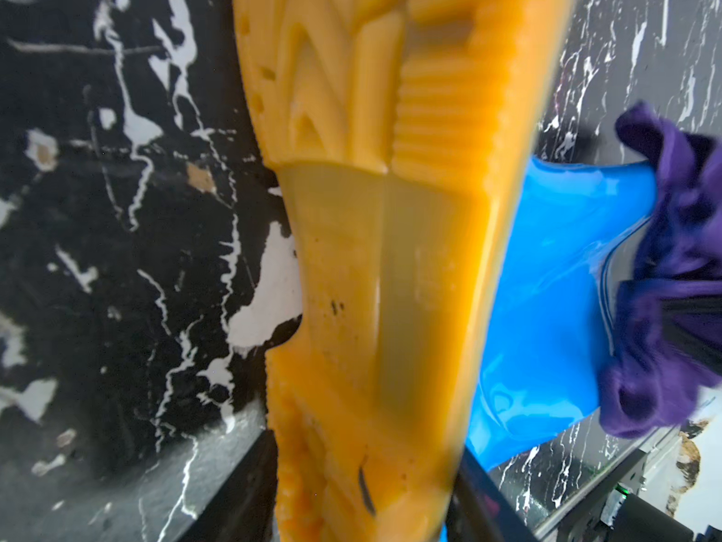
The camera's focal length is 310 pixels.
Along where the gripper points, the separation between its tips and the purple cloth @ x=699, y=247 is 0.092 meters.
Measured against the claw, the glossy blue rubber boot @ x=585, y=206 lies right.
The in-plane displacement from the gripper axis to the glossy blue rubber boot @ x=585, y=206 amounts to 0.111 meters to the right and 0.046 meters up.
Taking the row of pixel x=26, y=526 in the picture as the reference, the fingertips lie above it.
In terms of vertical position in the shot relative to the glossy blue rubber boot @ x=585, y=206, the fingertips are further down.
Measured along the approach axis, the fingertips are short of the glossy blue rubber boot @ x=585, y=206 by 0.086 meters.
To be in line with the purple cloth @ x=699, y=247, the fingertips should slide 0.185 meters to the right.
